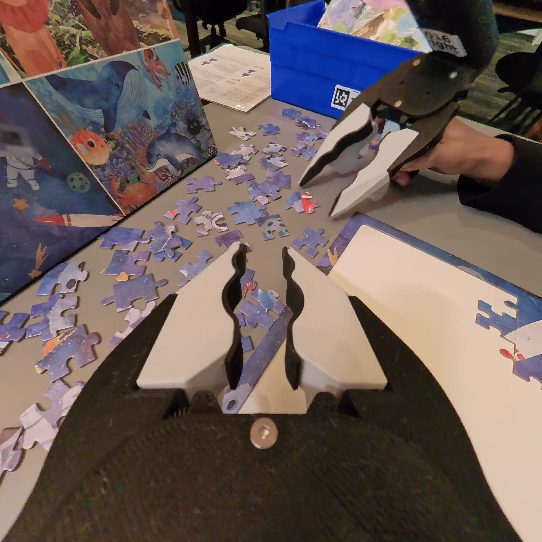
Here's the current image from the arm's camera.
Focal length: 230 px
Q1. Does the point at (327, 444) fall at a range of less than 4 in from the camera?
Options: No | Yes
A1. Yes

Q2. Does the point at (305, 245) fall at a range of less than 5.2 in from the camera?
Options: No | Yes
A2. No

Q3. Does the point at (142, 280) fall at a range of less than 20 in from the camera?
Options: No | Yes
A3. Yes

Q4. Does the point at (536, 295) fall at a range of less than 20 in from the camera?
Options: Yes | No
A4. Yes

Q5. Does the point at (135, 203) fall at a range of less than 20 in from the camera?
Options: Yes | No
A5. Yes

